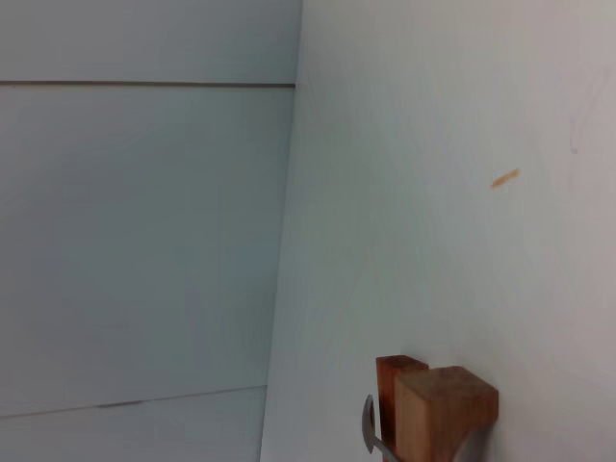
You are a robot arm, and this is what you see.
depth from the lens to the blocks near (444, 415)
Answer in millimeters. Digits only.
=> 218
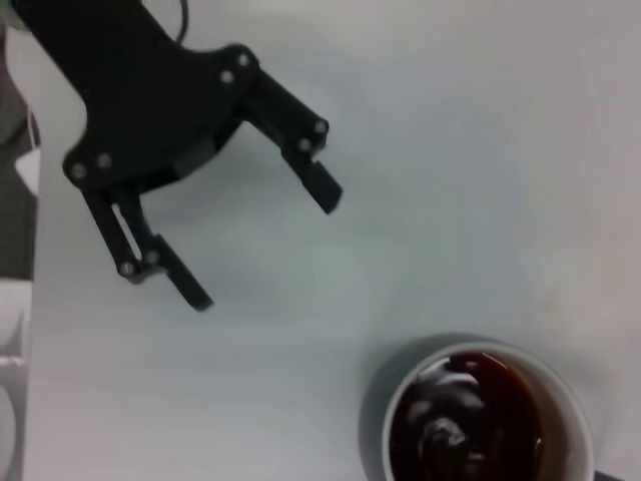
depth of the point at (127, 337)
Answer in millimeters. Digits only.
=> 323
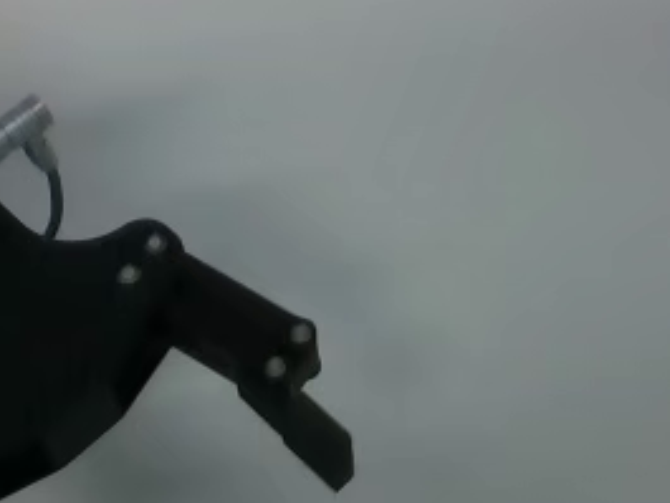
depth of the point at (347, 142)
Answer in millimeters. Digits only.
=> 486
